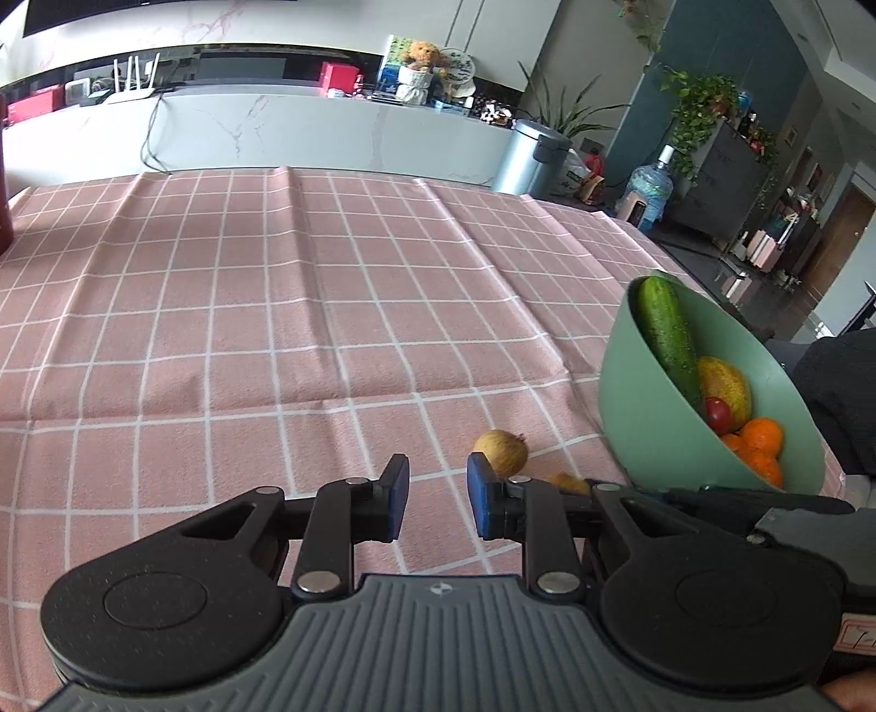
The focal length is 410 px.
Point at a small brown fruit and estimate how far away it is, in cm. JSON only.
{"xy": [506, 451], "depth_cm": 19.8}
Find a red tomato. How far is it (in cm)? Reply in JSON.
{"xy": [719, 416], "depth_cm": 23.2}
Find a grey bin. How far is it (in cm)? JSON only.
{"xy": [536, 151], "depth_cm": 139.8}
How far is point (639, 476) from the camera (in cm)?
21.0
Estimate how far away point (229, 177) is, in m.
0.37
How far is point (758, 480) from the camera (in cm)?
14.6
